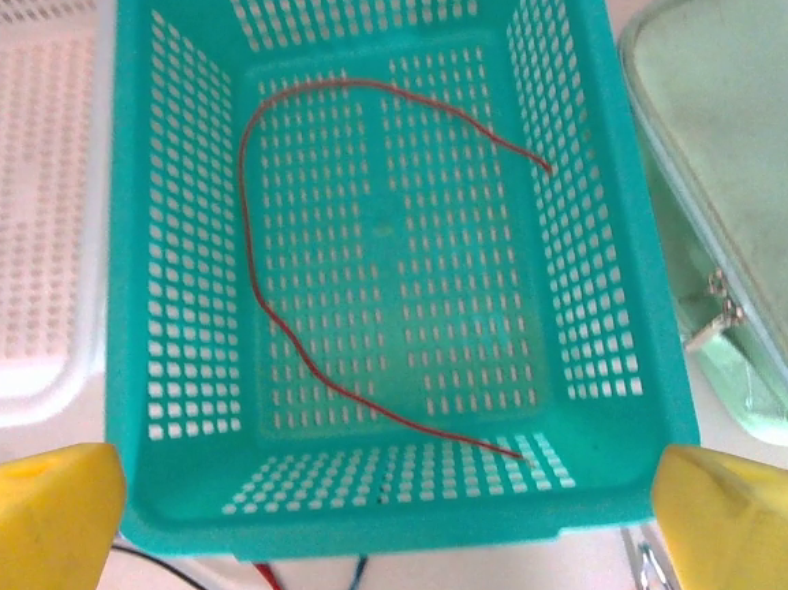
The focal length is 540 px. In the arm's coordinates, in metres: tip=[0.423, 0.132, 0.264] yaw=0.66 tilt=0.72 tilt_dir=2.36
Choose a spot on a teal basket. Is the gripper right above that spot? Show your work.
Teal basket: pixel (482, 294)
Where the gripper would land: (429, 431)
Offset right in the picture: about 0.035 m
Offset up in the picture: about 0.084 m
Picture right, in the arm's axes = (cos(yaw), sin(yaw)) = (cos(0.66), sin(0.66)) = (0.790, 0.613)
Picture up, in the arm's axes = (-sin(yaw), cos(yaw)) = (-0.613, 0.790)
Move = offset right * picture right + offset up * picture up = 0.035 * (0.790, 0.613) + 0.084 * (-0.613, 0.790) = (-0.024, 0.088) m
Goal = tip + move = (0.423, 0.132) + (-0.024, 0.088) = (0.399, 0.220) m
Length of the move = sqrt((-0.024)^2 + 0.088^2) = 0.091 m
Lined up (within 0.02 m)? 0.091 >= 0.02, so no
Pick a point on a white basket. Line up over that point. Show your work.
White basket: pixel (26, 251)
Where the gripper would land: (429, 431)
Offset right in the picture: about -0.293 m
Offset up in the picture: about 0.123 m
Picture right, in the arm's axes = (cos(yaw), sin(yaw)) = (cos(0.66), sin(0.66)) = (0.790, 0.613)
Picture up, in the arm's axes = (-sin(yaw), cos(yaw)) = (-0.613, 0.790)
Move = offset right * picture right + offset up * picture up = -0.293 * (0.790, 0.613) + 0.123 * (-0.613, 0.790) = (-0.307, -0.082) m
Goal = tip + move = (0.423, 0.132) + (-0.307, -0.082) = (0.116, 0.050) m
Length of the move = sqrt((-0.307)^2 + (-0.082)^2) = 0.318 m
Lined up to begin with (within 0.02 m)? 0.318 >= 0.02, so no
